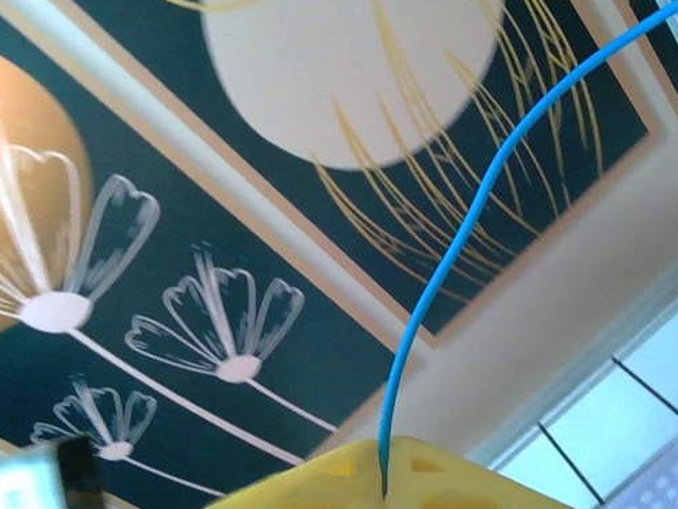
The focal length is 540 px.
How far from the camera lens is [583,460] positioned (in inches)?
18.42

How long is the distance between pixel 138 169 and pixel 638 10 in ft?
1.55

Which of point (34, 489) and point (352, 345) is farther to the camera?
point (352, 345)

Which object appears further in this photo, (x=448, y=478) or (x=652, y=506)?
(x=652, y=506)

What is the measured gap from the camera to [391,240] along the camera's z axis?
1.707ft

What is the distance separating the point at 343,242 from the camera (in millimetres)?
512

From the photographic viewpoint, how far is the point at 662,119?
1.737 feet

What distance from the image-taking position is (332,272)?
520 millimetres

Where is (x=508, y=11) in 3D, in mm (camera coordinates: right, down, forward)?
(149, -214, 466)

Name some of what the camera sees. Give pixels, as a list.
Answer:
- blue cable [482, 198]

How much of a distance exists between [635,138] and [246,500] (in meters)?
0.58

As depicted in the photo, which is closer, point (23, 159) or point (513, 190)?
point (23, 159)

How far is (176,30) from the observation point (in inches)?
16.76

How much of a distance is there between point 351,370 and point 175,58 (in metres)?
0.34

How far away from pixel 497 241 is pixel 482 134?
4.40 inches

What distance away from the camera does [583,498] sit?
445mm

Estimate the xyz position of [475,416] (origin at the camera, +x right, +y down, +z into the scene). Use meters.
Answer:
(0.156, 0.185, 0.596)

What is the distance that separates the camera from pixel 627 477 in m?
0.43
